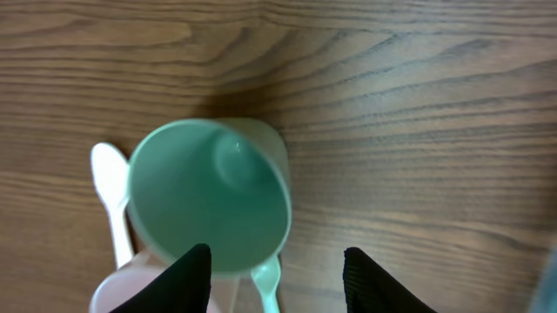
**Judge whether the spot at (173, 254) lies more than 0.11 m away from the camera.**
Yes.

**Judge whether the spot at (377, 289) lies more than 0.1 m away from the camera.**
No.

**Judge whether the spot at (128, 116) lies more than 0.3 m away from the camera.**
No.

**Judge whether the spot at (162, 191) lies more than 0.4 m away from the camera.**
No.

